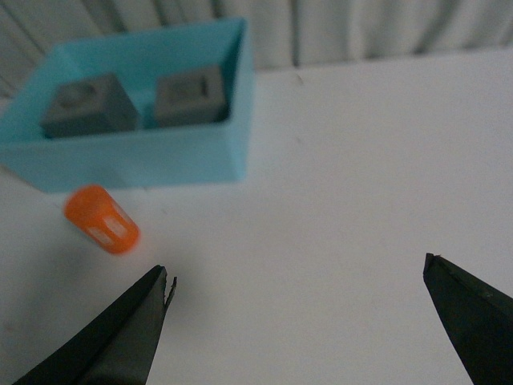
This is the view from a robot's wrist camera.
Suppose a robot labels objects in order along a horizontal pass, and the square-recess cube @ (x=191, y=98) gets a later label than the orange cylinder @ (x=91, y=208). Did it start at the left or right?
(1) right
(2) left
2
If this photo were turned upside down, would the orange cylinder @ (x=91, y=208) show up to the right or left of the square-recess cube @ (x=191, y=98)?
(1) right
(2) left
1
Suppose you tipped the photo onto its side so its top edge faced right. Which of the orange cylinder @ (x=91, y=208) or the square-recess cube @ (x=191, y=98) would sit nearer the right edge?
(1) the orange cylinder
(2) the square-recess cube
2
